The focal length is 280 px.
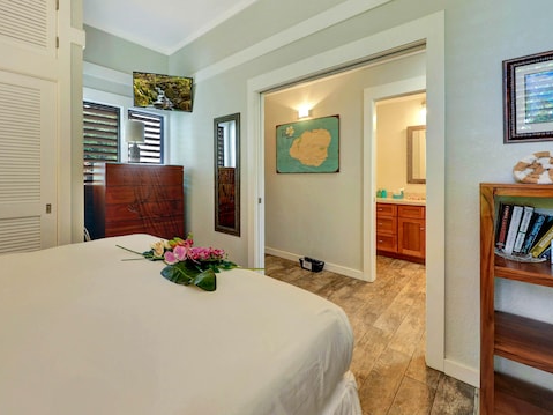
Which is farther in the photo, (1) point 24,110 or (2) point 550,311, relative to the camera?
(1) point 24,110

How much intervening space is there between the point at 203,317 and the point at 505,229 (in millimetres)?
1542

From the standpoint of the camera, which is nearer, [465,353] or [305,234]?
[465,353]

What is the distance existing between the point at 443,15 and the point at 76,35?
257cm

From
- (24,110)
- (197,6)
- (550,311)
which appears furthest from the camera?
(197,6)

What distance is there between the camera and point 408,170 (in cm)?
458

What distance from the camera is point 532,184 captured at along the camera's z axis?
1.34 m

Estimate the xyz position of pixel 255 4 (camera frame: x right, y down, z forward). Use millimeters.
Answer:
(-218, -1960, 2707)

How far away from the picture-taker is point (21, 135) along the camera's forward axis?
185cm

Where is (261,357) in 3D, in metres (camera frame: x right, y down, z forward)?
(-0.04, 0.35, 0.65)

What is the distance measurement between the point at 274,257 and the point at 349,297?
5.27 feet

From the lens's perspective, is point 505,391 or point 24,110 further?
point 24,110

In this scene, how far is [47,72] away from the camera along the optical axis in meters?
1.94

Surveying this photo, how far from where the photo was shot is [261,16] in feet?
8.71

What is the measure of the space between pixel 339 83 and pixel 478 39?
2.02m

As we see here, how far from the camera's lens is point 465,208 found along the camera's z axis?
1671mm

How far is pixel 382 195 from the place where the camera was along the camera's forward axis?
4730mm

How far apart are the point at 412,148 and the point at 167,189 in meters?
3.64

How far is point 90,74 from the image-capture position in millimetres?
2862

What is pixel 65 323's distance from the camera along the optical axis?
0.73 metres

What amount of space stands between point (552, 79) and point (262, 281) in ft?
5.36

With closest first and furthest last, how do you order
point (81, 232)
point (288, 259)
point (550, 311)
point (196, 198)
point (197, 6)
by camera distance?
point (550, 311) < point (81, 232) < point (197, 6) < point (196, 198) < point (288, 259)

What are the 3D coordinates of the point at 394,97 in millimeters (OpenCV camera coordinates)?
(1225, -1163, 3108)
